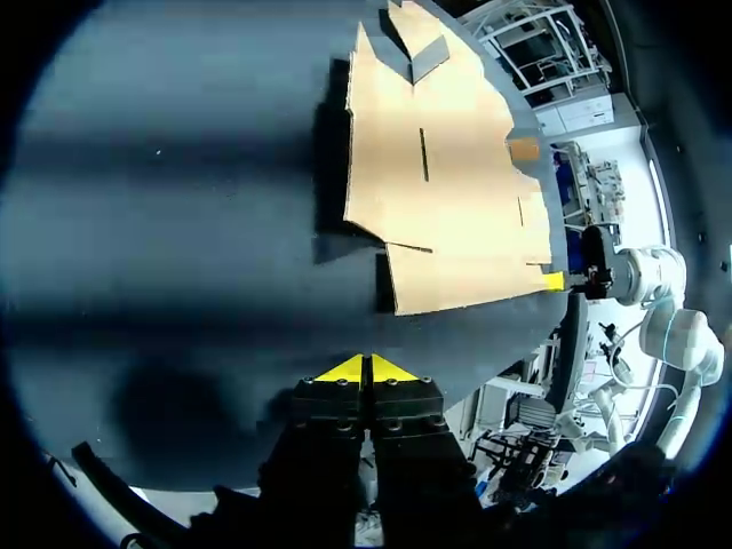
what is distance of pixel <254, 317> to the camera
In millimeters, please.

Depth: 87 millimetres.

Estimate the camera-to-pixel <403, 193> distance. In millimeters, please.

The camera is 133 millimetres from pixel <403, 193>.

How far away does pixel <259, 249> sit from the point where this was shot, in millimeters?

I'd estimate 90 millimetres.

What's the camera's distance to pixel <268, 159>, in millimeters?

92 millimetres from the camera.

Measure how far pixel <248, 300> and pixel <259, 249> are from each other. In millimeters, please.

approx 21 millimetres

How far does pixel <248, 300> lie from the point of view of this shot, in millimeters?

The camera is 86 millimetres from pixel <248, 300>.

